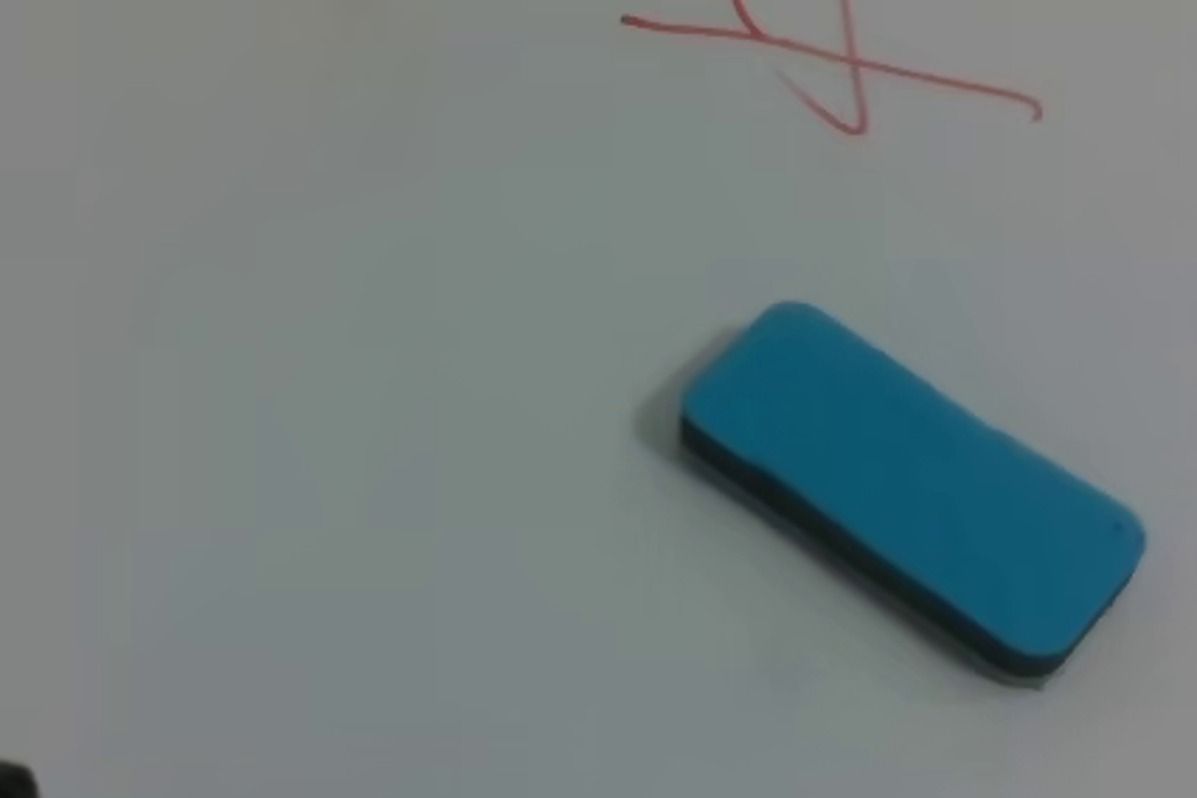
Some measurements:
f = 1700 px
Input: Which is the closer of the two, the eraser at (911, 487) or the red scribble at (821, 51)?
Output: The eraser
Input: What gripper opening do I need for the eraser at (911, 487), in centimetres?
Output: 4.6 centimetres
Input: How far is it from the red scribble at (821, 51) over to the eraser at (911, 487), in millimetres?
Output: 141 millimetres
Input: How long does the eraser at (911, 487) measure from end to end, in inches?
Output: 4.2 inches
